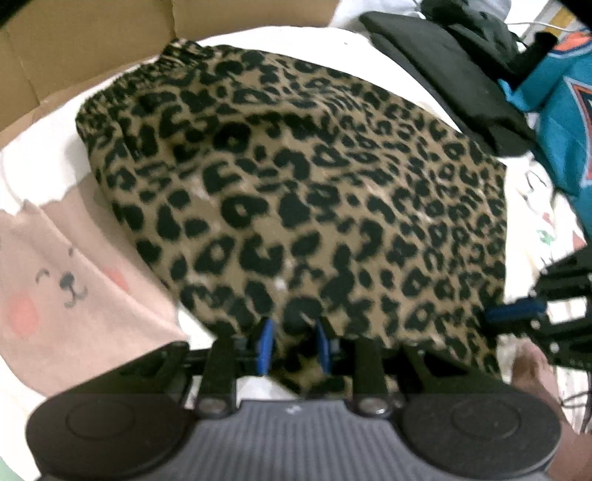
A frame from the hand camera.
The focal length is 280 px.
**Question:** I need to know: is pixel (185, 158) over 7.3 cm from the camera? (Y/N)
**Answer:** Y

**Question:** I need to know: is pixel (200, 116) over 6.7 cm from the camera? (Y/N)
**Answer:** Y

**Question:** I need to know: is pixel (347, 148) over 40 cm from the camera? (Y/N)
**Answer:** N

**Question:** I need to know: is pixel (93, 369) over 6.1 cm from the camera? (Y/N)
**Answer:** Y

**Question:** I need to know: is pixel (116, 353) over 6 cm from the camera? (Y/N)
**Answer:** Y

**Question:** I need to know: is pixel (125, 151) over 30 cm from the camera? (Y/N)
**Answer:** N

